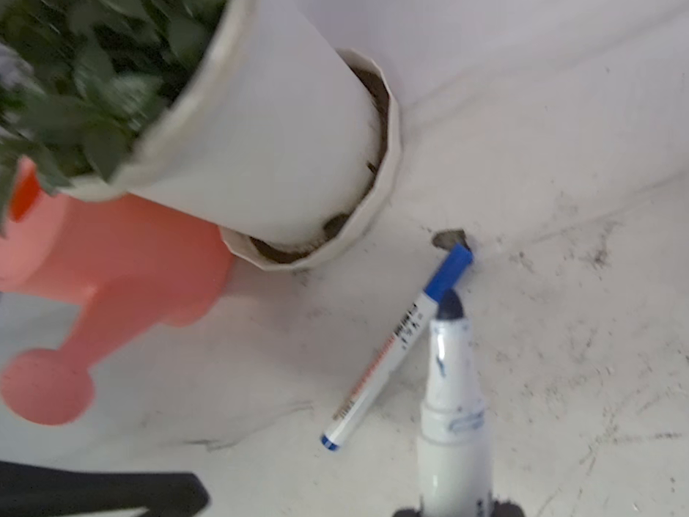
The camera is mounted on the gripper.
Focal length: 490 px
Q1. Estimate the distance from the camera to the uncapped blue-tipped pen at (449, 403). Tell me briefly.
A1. 3.2 inches from the camera.

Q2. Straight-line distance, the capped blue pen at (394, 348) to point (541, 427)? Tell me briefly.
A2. Roughly 3.6 inches.

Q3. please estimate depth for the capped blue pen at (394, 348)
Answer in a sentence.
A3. That's 11.4 inches.

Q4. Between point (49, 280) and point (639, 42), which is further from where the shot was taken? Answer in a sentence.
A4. It's point (49, 280).

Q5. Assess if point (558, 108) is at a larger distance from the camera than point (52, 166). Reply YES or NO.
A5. YES

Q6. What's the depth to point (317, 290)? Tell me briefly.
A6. Somewhere near 14.0 inches.

